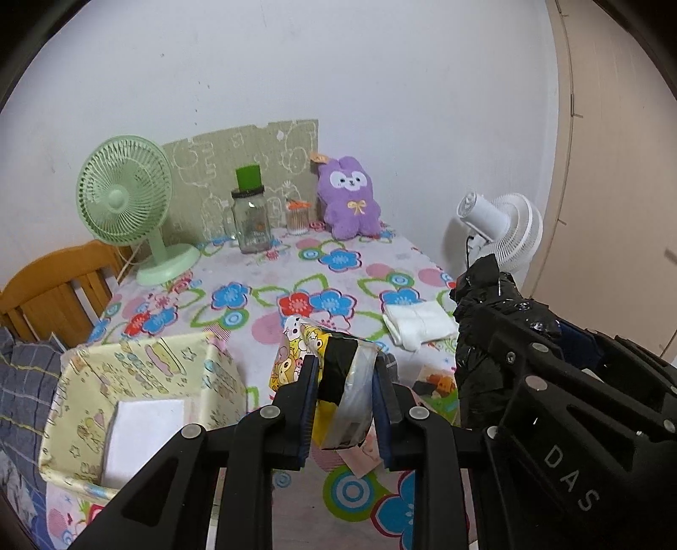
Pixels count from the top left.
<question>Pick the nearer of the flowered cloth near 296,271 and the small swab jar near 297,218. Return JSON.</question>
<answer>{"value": "flowered cloth"}</answer>
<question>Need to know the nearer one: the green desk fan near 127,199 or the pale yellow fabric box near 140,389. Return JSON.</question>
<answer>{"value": "pale yellow fabric box"}</answer>
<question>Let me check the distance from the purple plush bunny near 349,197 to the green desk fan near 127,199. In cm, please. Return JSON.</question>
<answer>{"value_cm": 46.6}</answer>
